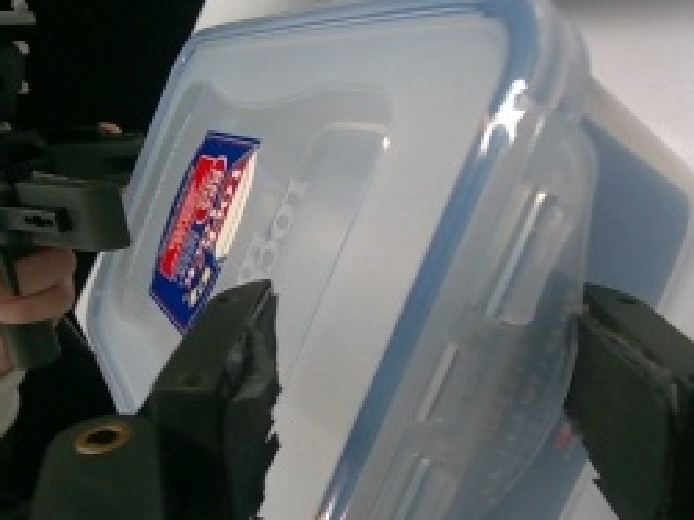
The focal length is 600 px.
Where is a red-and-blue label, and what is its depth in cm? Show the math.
Location: (214, 192)
Opposite edges: (171, 315), (231, 137)
Apparent size = √((231 − 171)² + (315 − 137)²) = 188 px
Physical size ≈ 5.2 cm
Depth = focal length × physical size ÷ apparent size = 600 × 5.2 ÷ 188 = 16.6 cm
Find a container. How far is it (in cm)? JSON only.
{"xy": [363, 170], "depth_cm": 11.0}
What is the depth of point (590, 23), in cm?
17.4
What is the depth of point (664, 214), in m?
0.125
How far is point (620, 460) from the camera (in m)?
0.078
